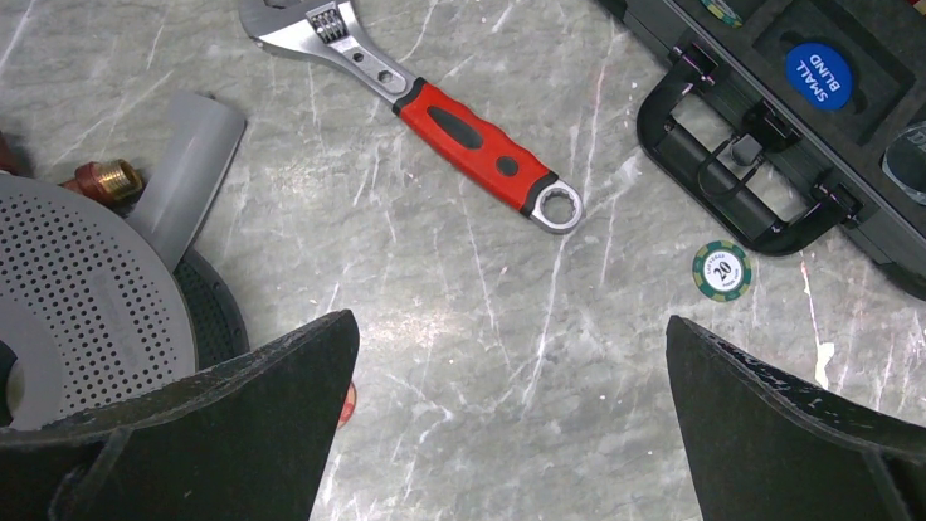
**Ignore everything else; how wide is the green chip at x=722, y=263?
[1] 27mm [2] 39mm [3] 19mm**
[2]

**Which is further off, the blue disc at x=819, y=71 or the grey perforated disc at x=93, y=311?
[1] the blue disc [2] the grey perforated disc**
[1]

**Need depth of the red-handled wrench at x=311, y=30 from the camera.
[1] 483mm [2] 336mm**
[2]

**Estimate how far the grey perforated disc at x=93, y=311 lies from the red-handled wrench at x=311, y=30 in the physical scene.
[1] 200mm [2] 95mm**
[1]

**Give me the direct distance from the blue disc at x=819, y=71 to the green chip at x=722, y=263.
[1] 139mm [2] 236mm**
[1]

